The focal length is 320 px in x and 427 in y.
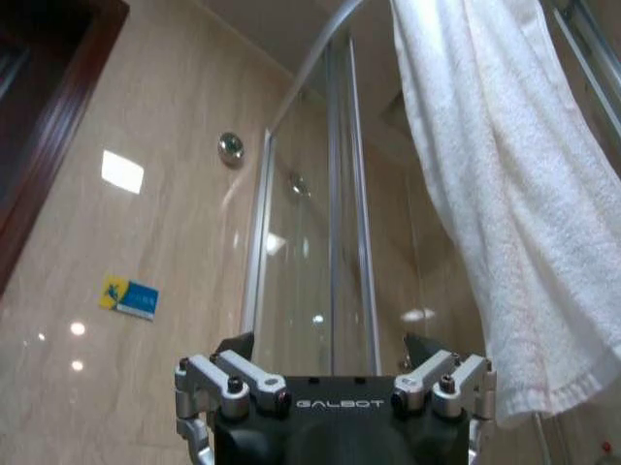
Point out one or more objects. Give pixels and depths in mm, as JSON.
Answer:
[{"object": "wall", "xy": [388, 218], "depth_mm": 1519}]

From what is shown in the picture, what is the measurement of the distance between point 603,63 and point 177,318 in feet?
3.628

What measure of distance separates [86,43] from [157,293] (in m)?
0.608

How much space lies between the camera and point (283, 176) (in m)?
1.122

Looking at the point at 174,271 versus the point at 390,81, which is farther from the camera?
the point at 390,81

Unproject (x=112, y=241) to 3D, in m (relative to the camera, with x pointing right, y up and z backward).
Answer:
(-0.500, -0.010, -0.785)

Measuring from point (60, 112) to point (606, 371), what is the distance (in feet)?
3.660

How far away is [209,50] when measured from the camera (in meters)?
1.207

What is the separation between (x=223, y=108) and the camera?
3.789ft

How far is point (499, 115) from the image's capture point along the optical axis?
0.436 metres

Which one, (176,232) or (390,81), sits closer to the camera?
(176,232)

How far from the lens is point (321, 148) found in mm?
843

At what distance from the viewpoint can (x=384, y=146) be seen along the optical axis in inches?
65.47

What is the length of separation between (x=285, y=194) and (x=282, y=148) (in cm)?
14.3

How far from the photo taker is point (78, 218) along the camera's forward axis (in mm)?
758

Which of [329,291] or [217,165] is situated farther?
[217,165]

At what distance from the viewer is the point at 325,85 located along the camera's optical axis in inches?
35.25

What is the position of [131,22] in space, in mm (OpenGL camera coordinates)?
(-600, 530, -1043)
